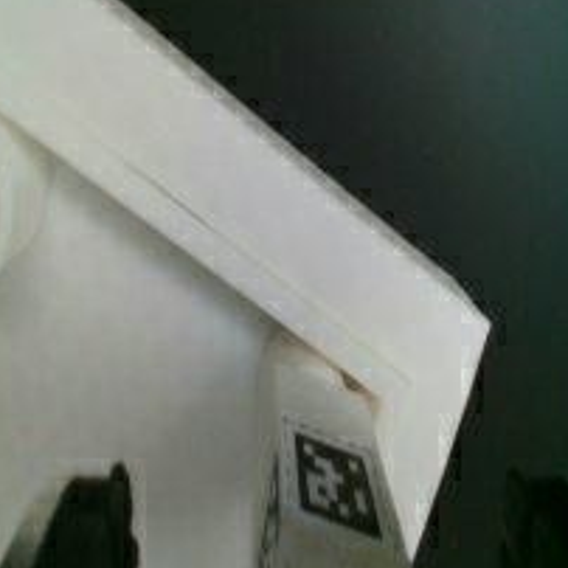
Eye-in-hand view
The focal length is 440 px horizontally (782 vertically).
Prompt: Distance of point x=226, y=538 from the lens? In meters, please. A rough figure will do. Reply in plain English.
Response: From the viewpoint of this photo, point x=226, y=538 is 0.18 metres away.

Prompt: Find the distance between point x=184, y=389 and the camera. In meters, please. A rough figure will do. Reply in plain English.
Response: In this image, the depth of point x=184, y=389 is roughly 0.17 metres.

Prompt: How far does point x=324, y=184 sit from point x=229, y=544? In meters, please. A rough figure will do. Reply in plain English.
Response: Point x=229, y=544 and point x=324, y=184 sit about 0.10 metres from each other.

Prompt: Distance of point x=341, y=136 from the lens? In meters, please. A rough figure will do. Reply in plain English.
Response: In this image, the depth of point x=341, y=136 is roughly 0.16 metres.

Prompt: What's farther from the viewpoint: point x=324, y=184 or point x=229, y=544? Reply in plain English.
Response: Of point x=324, y=184 and point x=229, y=544, the one sitting further away is point x=229, y=544.

Prompt: Let me know the depth of point x=209, y=468. In meters, please. A rough figure will do. Reply in plain English.
Response: Along the camera's viewing axis, point x=209, y=468 is 0.18 metres out.

Prompt: Roughly how far is point x=209, y=468 from point x=127, y=291 in the actual scene? In meters, please. A rough figure will do. Reply in plain English.
Response: In the real scene, point x=209, y=468 and point x=127, y=291 are separated by 0.05 metres, point to point.

Prompt: What distance is point x=127, y=291 from the camera at? In meters, please. A rough figure will do. Reply in plain English.
Response: Point x=127, y=291 has a depth from the camera of 0.16 metres.

